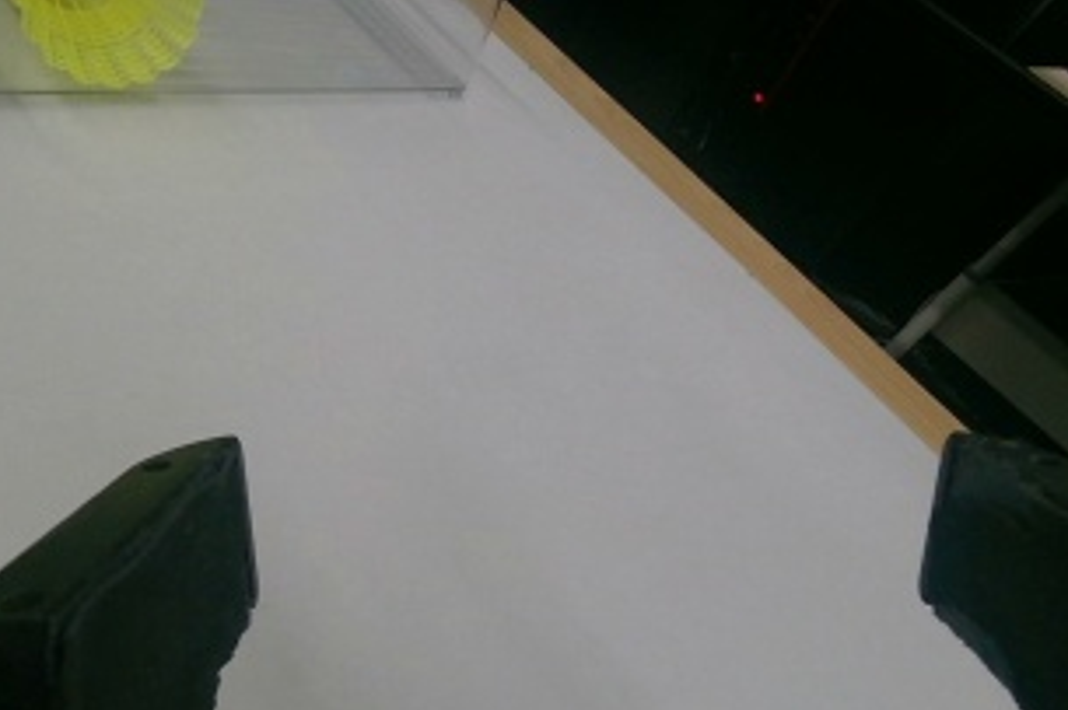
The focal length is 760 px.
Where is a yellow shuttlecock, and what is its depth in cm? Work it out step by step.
Pixel: (110, 33)
Edges: (33, 43), (190, 43)
Size in the image = 190 - 33 = 157 px
Physical size ≈ 5.4 cm
Distance from the camera = focal length × physical size / size in the image = 760 × 5.4 / 157 = 26.1 cm
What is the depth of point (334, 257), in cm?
28.8
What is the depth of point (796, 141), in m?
1.803
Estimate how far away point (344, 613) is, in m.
0.198
